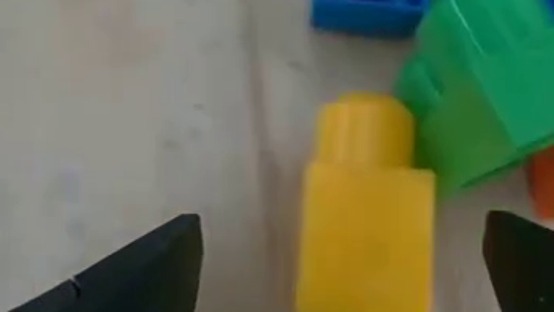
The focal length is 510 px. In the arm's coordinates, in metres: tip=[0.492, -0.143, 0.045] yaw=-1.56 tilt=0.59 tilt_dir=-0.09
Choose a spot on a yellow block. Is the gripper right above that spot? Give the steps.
Yellow block: pixel (368, 232)
Spot straight below the gripper: (329, 233)
Offset right in the picture: about 0.009 m
Offset up in the picture: about 0.001 m
Picture right, in the arm's axes = (cos(yaw), sin(yaw)) = (cos(-1.56), sin(-1.56)) = (0.011, -1.000)
Picture up, in the arm's axes = (-sin(yaw), cos(yaw)) = (1.000, 0.011)
Move = offset right * picture right + offset up * picture up = 0.009 * (0.011, -1.000) + 0.001 * (1.000, 0.011) = (0.001, -0.009) m
Target = tip + move = (0.492, -0.143) + (0.001, -0.009) = (0.493, -0.152) m
Length of the move = sqrt(0.001^2 + (-0.009)^2) = 0.009 m
Lined up (within 0.02 m)? 0.009 < 0.02, so yes
